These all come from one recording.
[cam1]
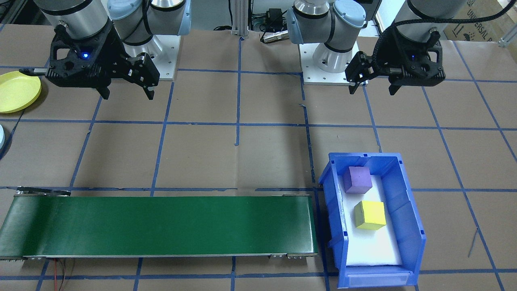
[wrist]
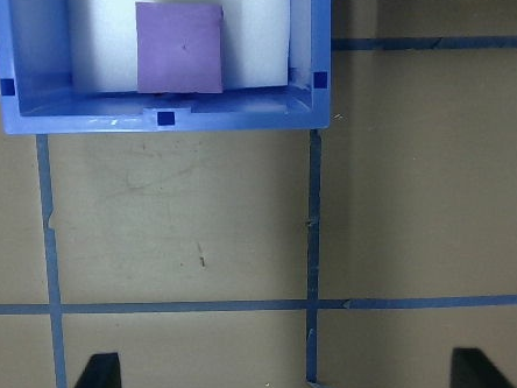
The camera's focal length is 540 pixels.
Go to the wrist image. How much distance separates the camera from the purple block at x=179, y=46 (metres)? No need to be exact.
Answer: ~0.39 m.
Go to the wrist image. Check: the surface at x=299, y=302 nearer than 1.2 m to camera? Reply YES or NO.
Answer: YES.
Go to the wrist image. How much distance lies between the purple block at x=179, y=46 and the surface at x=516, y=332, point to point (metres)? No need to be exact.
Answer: ~0.41 m.
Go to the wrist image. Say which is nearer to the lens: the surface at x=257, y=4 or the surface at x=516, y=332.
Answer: The surface at x=257, y=4.
